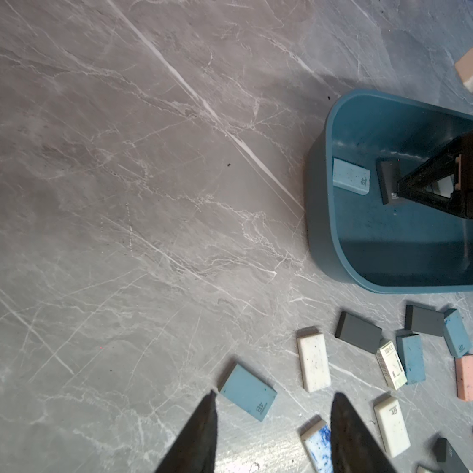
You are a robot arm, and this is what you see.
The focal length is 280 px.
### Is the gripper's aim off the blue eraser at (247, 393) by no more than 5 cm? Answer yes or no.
No.

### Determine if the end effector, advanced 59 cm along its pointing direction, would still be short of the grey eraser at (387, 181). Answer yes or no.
No.

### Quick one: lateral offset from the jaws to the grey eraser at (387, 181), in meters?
Right by 0.120 m.

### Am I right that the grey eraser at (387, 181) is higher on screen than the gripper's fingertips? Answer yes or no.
Yes.

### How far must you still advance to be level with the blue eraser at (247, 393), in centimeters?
9.5 cm.

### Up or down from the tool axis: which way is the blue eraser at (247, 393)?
Down.

